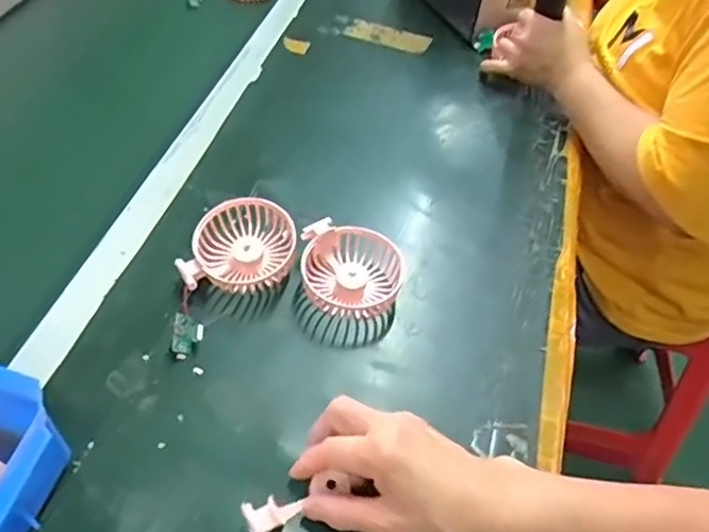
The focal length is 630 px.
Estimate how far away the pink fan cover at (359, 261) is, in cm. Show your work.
Edges: (299, 266), (405, 266)
Real size ≈ 9.4 cm
Size in the image = 405 − 299 = 106 px
Depth = focal length × real size ÷ size in the image = 630 × 9.4 ÷ 106 = 55.9 cm
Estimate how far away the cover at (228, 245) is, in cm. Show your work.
Edges: (174, 260), (293, 260)
Real size ≈ 10.6 cm
Size in the image = 293 − 174 = 119 px
Depth = focal length × real size ÷ size in the image = 630 × 10.6 ÷ 119 = 56.1 cm
